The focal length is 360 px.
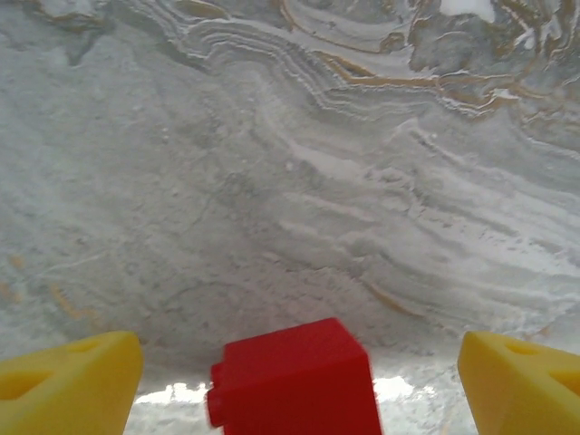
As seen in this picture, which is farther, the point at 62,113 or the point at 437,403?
the point at 437,403

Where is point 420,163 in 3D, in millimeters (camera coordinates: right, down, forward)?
(44, -19, 125)

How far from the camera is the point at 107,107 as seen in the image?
0.357 ft

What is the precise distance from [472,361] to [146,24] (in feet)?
0.438

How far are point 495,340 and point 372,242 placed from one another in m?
0.050

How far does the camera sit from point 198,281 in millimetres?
114

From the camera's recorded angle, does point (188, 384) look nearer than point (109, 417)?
No

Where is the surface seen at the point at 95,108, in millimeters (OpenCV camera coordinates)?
(-61, -34, 108)

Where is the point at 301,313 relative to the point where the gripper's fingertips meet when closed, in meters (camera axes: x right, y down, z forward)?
(0.001, -0.003, 0.027)

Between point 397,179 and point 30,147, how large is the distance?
11.7 centimetres

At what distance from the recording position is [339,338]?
0.104m

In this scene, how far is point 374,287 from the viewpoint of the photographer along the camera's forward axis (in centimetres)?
12.3

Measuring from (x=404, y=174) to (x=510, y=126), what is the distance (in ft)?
0.150

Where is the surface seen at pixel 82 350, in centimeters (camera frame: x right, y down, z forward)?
(-4.7, 3.0, 7.9)

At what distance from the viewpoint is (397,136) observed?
4.86 inches

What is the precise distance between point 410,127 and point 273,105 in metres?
0.049

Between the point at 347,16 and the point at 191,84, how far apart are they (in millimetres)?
58

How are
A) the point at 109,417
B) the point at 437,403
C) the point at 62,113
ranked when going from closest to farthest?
1. the point at 109,417
2. the point at 62,113
3. the point at 437,403

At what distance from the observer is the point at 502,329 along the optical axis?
0.131 metres

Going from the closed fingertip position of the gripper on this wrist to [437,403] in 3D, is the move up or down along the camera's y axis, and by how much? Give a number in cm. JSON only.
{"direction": "down", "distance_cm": 3.2}

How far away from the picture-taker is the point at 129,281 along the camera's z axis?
0.111 meters

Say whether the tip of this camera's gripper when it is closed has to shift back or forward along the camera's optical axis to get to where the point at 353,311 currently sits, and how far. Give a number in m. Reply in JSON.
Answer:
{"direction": "forward", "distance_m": 0.029}

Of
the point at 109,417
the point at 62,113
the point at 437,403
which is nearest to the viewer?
the point at 109,417

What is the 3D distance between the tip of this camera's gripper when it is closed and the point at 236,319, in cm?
3.1

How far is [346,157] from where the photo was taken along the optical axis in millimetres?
121

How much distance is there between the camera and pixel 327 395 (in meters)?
0.089
